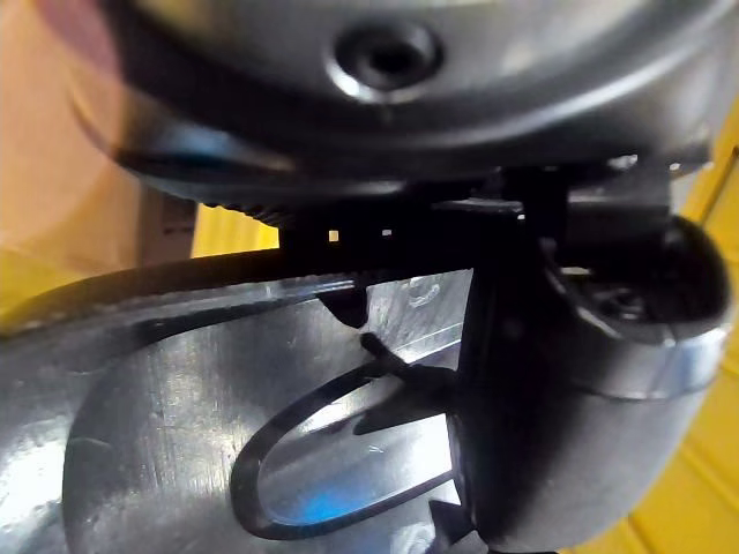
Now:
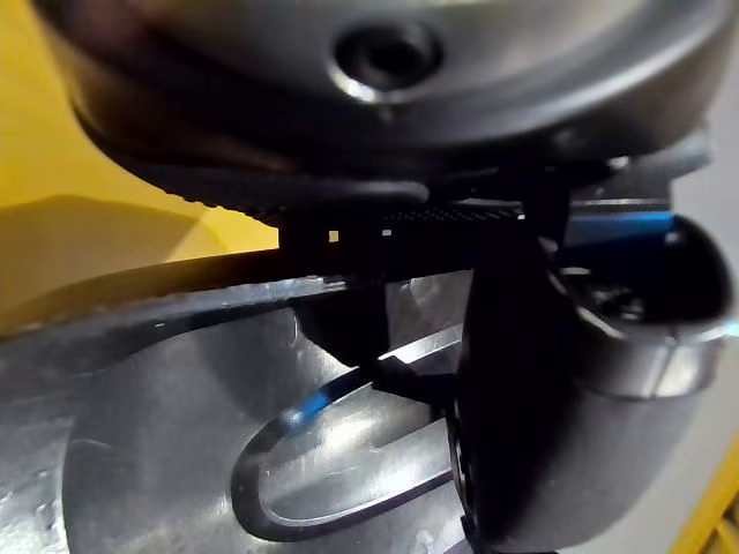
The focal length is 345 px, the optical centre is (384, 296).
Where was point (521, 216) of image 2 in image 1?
on the gripper
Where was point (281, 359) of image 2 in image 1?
on the gripper
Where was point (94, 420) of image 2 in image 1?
on the gripper
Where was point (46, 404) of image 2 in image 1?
on the gripper
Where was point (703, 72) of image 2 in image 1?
on the gripper
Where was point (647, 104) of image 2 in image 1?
on the gripper
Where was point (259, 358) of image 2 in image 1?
on the gripper
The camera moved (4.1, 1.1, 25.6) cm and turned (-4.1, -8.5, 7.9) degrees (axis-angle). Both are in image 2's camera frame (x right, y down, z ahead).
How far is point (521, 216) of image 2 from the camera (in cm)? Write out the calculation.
Match in image 1: it moves with the camera, so can't triangulate
Depth by eye ≈ 6.2 cm
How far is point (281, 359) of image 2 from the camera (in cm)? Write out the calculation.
Match in image 1: it moves with the camera, so can't triangulate
Depth by eye ≈ 8.9 cm
